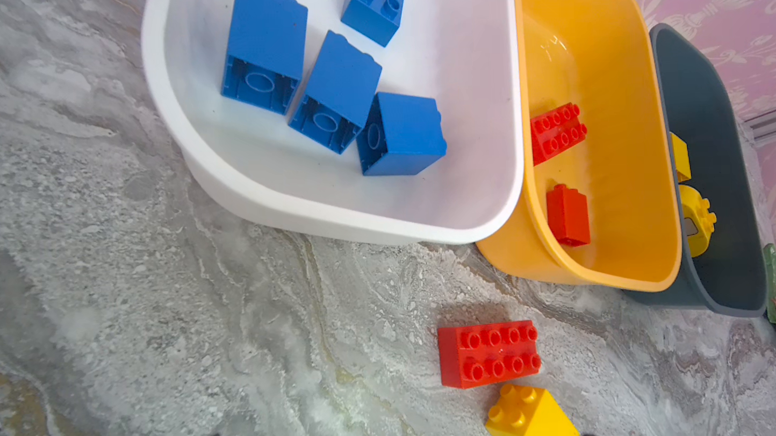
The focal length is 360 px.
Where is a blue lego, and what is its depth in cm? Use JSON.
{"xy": [268, 16], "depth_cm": 16.4}
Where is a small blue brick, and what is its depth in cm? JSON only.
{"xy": [401, 144], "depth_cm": 18.9}
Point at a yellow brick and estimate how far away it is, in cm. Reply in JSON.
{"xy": [530, 426], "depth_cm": 20.3}
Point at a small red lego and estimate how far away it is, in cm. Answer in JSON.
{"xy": [487, 354], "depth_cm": 21.3}
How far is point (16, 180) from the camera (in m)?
0.14
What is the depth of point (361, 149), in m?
0.21
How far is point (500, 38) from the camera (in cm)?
20.7
